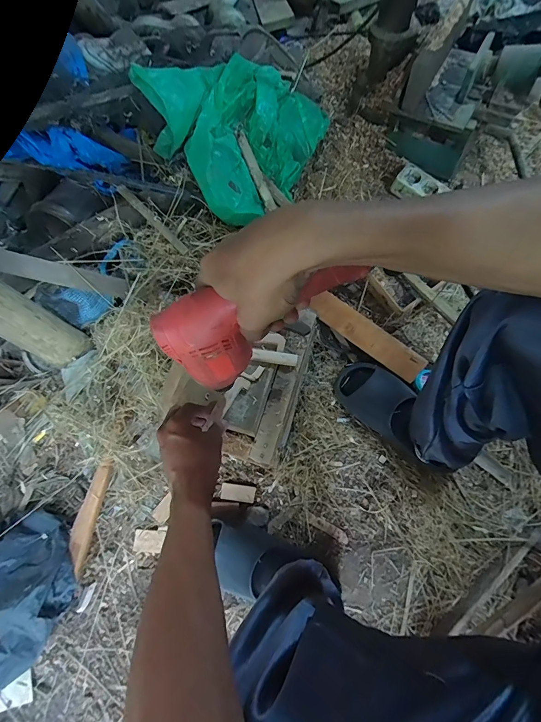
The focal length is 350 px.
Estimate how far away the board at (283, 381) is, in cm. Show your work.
Opposite edges: (313, 313), (261, 467)
Physical size ≈ 24.9 cm
Apparent size = √((313 - 261)² + (467 - 313)²) = 163 px
Distance from the camera = focal length × physical size / apparent size = 350 × 24.9 / 163 = 53.5 cm
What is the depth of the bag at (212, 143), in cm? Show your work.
Opposite edges: (129, 68), (264, 212)
Physical size ≈ 41.1 cm
Apparent size = √((264 - 129)² + (212 - 68)²) = 197 px
Distance from the camera = focal length × physical size / apparent size = 350 × 41.1 / 197 = 73.0 cm
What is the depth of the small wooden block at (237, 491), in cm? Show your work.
Opposite edges: (220, 491), (255, 495)
Physical size ≈ 6.6 cm
Apparent size = √((255 - 220)² + (495 - 491)²) = 35 px
Distance from the camera = focal length × physical size / apparent size = 350 × 6.6 / 35 = 66.0 cm
